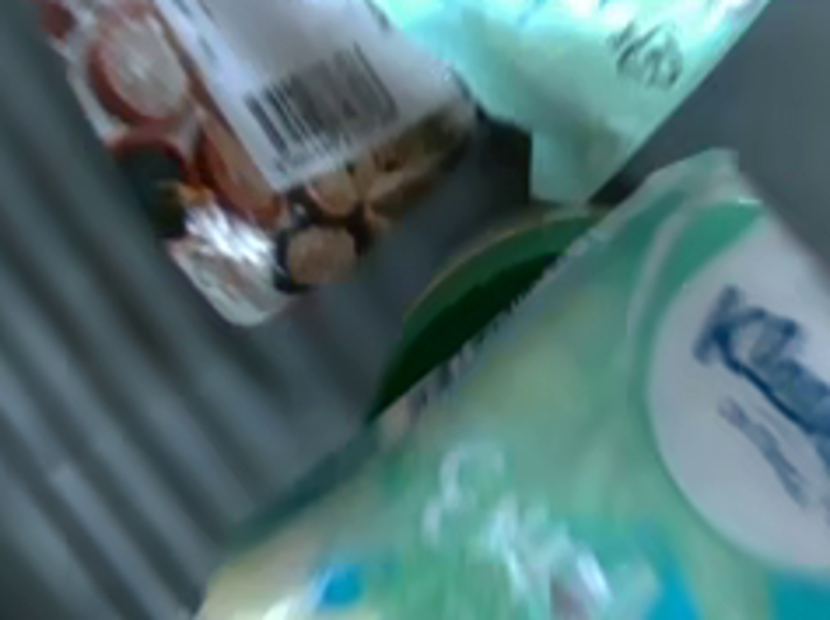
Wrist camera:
Prompt: Ignore everything else; how wide is the barcode located at (330, 103)? I need it in cm.
Response: 1.4 centimeters

Prompt: Distance of the barcode located at (330, 103) from the lens?
1) 10.7 centimeters
2) 18.8 centimeters
Response: 2

Prompt: If I drew a straight line from the barcode located at (330, 103) to the teal packet located at (642, 523), how long would it be?
1) 18.0 centimeters
2) 10.3 centimeters
3) 5.9 centimeters
Response: 2

